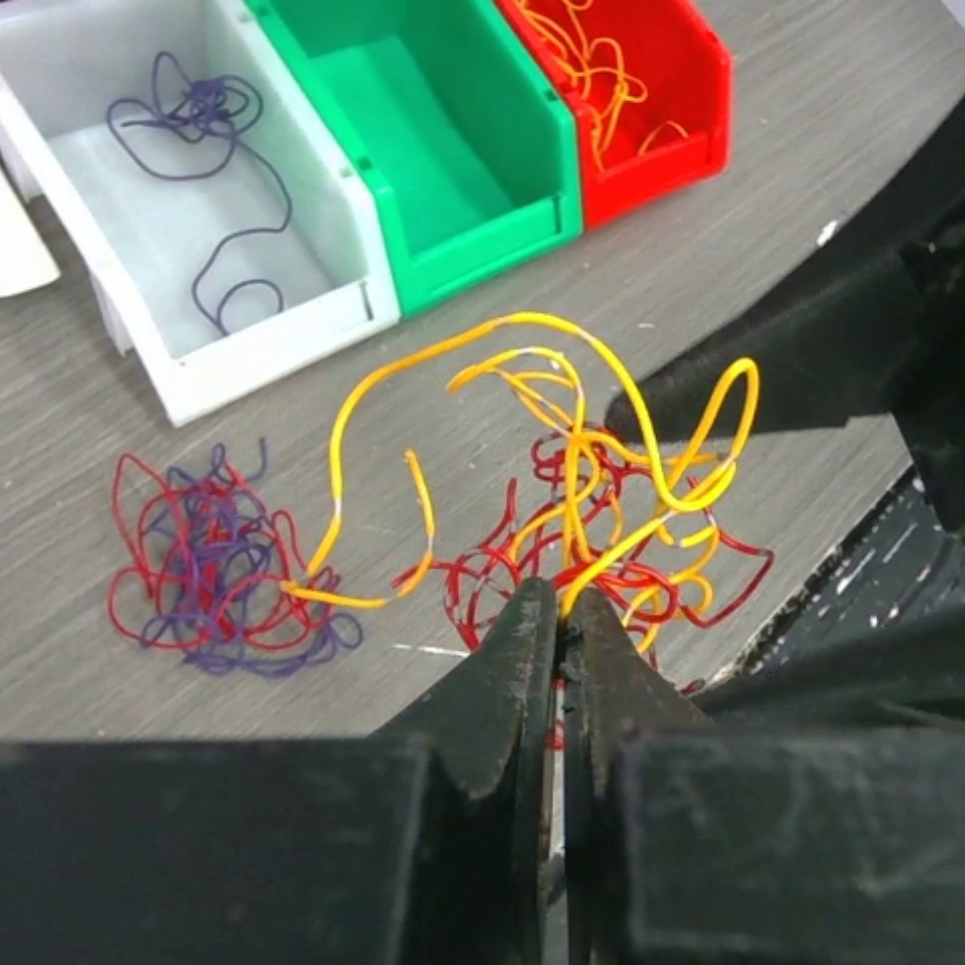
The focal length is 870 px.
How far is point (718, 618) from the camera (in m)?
0.484
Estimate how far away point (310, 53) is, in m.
0.485
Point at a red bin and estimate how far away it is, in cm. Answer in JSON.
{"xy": [630, 55], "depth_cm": 53.9}
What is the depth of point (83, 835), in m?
0.032
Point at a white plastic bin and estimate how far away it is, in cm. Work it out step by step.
Pixel: (57, 55)
Opposite edges: (69, 232), (299, 88)
Apparent size = sqrt((299 - 69)^2 + (232 - 88)^2) = 271 px
True size: about 12.2 cm
Distance = focal length * true size / apparent size = 870 * 12.2 / 271 = 39.2 cm
